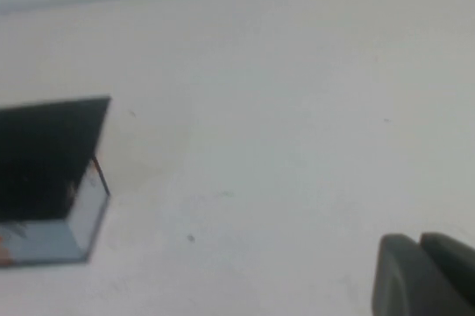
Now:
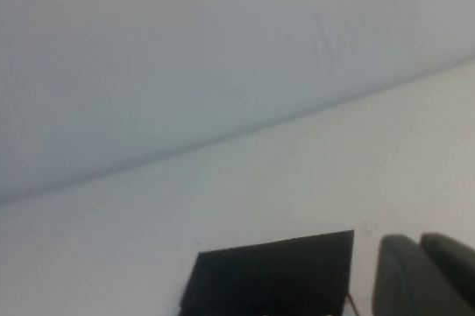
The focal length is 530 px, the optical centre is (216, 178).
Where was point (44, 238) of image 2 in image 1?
out of view
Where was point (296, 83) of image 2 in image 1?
out of view
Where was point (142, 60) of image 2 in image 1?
out of view
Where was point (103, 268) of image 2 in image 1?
out of view
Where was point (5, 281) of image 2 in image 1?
out of view
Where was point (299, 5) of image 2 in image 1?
out of view
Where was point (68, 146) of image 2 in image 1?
out of view
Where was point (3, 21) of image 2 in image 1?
out of view
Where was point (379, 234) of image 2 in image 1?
[148, 119]
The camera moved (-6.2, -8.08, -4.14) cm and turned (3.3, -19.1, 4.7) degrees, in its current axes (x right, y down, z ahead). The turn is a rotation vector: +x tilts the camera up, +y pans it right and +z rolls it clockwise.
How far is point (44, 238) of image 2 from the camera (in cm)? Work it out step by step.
Same point in image 1: out of view, so can't triangulate
Depth ~ 88.7 cm
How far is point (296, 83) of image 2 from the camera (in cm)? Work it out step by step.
Same point in image 1: out of view, so can't triangulate
Depth ~ 78.2 cm
